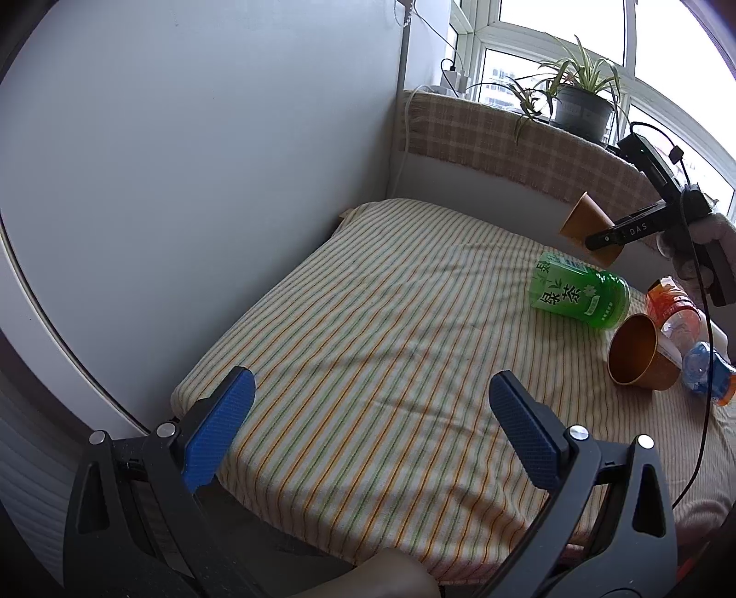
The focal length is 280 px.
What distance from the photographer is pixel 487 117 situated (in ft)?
1.353

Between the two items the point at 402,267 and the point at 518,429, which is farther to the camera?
the point at 402,267

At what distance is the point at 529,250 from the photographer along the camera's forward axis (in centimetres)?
36.9

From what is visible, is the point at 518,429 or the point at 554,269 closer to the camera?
the point at 518,429

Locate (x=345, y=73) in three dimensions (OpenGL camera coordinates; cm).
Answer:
(-3.3, 30.6, -31.4)

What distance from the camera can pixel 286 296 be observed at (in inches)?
10.26

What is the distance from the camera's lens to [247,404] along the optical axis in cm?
9.6

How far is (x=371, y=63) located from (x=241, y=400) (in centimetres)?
48.3

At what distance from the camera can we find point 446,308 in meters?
0.257

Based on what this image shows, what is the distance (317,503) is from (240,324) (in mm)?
161

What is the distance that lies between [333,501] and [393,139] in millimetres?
581

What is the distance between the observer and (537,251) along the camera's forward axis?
0.370 meters

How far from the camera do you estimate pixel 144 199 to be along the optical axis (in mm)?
163

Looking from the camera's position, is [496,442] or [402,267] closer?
[496,442]

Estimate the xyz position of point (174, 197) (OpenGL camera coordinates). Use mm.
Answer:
(-165, 79, -189)

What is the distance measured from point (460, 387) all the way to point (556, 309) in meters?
0.152

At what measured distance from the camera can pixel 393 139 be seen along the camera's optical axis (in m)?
0.516

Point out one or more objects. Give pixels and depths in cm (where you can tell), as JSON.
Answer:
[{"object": "orange bottle", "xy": [671, 306]}, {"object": "checked blanket", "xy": [483, 133], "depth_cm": 43.4}, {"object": "white panel", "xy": [483, 188], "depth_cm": 49.2}, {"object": "blue-topped bottle", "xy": [704, 370]}, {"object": "small tilted cone", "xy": [584, 221]}, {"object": "striped cloth", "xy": [368, 322], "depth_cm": 23.6}]
